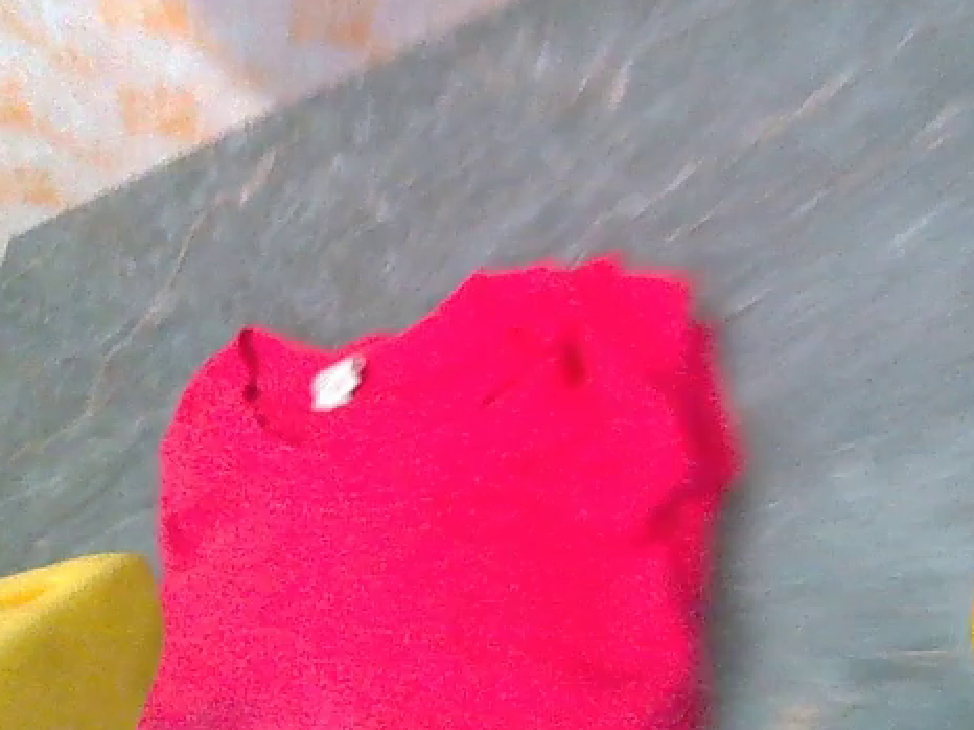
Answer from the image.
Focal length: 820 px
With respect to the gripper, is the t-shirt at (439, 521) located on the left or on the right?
left
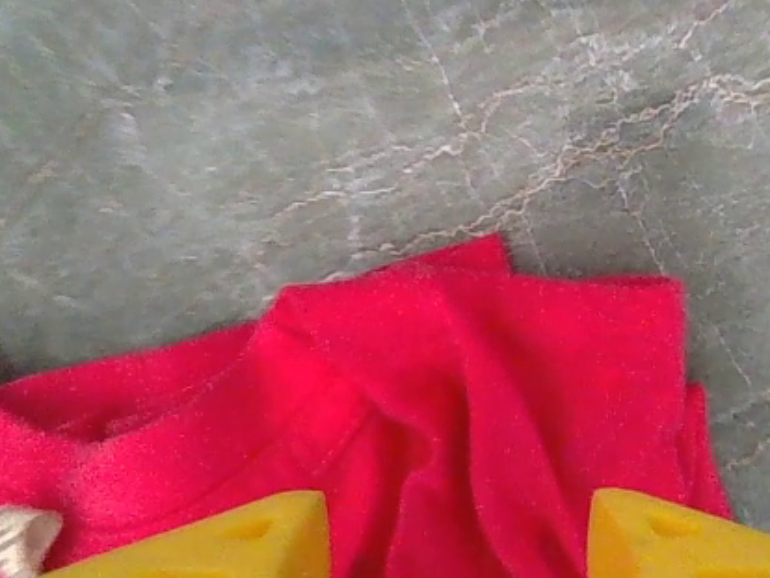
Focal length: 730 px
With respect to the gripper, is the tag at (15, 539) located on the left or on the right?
left
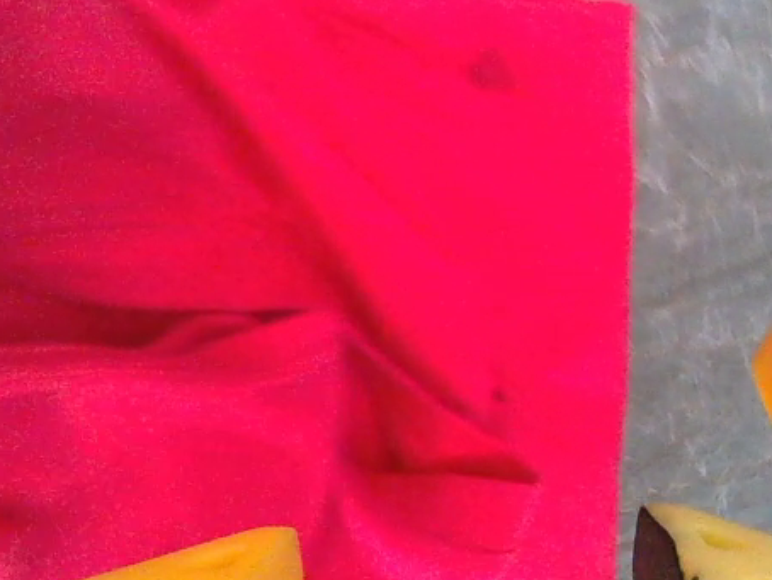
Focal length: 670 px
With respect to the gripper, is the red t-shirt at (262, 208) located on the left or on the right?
left
